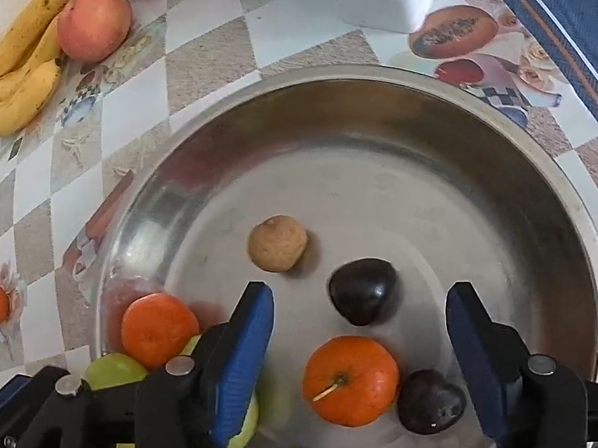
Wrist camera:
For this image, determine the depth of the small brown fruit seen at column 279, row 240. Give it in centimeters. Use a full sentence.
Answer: The z-distance from the camera to the small brown fruit seen at column 279, row 240 is 16.2 cm.
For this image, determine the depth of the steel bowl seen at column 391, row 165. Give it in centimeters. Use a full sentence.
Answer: The z-distance from the camera to the steel bowl seen at column 391, row 165 is 18.0 cm.
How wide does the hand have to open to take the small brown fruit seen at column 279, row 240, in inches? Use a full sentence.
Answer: Measured across, the small brown fruit seen at column 279, row 240 comes to 0.9 in.
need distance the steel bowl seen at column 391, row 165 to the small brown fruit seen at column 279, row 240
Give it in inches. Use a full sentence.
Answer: Going straight from the steel bowl seen at column 391, row 165 to the small brown fruit seen at column 279, row 240 covers 2.4 in.
